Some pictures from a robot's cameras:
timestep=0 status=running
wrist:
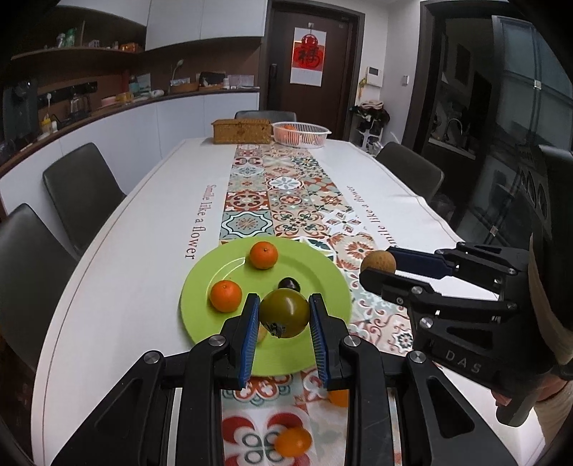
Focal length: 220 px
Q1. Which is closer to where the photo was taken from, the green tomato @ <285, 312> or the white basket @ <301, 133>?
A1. the green tomato

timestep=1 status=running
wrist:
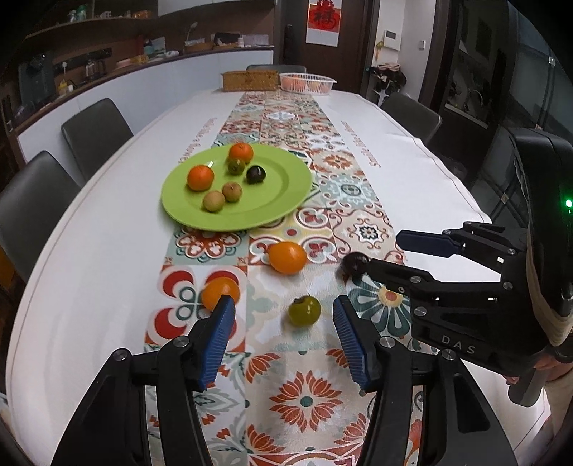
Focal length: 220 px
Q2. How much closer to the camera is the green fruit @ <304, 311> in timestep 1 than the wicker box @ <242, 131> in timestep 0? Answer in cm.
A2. 66.4 centimetres

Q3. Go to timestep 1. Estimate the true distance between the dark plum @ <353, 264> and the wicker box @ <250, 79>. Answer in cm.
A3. around 96.4 centimetres

